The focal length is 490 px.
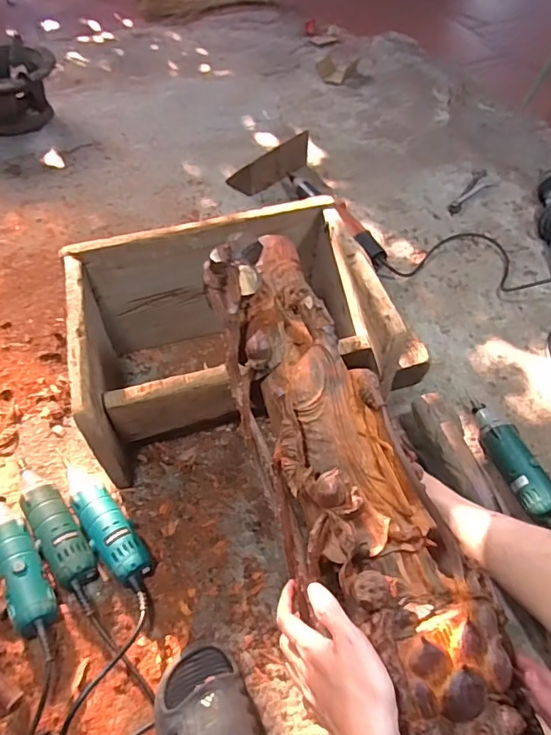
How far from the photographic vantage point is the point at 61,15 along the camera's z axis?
6.452 ft

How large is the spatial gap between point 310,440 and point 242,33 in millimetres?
1962

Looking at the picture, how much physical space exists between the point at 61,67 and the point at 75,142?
0.44 meters

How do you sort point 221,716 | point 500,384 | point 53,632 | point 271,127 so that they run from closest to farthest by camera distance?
1. point 221,716
2. point 53,632
3. point 500,384
4. point 271,127

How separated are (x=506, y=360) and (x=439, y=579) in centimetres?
51.6

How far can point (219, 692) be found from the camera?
53.2cm

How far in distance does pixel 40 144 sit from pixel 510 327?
127.7 centimetres

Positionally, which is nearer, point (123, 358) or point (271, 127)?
point (123, 358)

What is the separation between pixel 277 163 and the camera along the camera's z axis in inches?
48.30

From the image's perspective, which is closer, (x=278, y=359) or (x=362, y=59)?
(x=278, y=359)

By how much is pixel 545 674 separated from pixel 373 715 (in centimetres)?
21.6

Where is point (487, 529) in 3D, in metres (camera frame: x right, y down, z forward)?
(0.239, 0.183, 0.557)

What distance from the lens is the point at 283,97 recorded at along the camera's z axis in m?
1.52

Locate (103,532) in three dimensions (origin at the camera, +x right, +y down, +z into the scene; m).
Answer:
(-0.228, 0.220, 0.647)

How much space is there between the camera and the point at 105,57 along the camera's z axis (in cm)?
169.6

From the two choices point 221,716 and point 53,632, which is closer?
point 221,716

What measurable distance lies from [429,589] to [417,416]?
329 mm

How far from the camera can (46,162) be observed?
1309 millimetres

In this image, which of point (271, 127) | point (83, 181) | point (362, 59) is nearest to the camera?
point (83, 181)

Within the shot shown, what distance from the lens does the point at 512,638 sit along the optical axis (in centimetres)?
63.3

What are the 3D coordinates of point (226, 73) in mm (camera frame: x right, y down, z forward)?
(-160, -956, 1627)

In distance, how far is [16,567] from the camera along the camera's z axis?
1.980 feet

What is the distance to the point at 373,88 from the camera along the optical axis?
1.52m
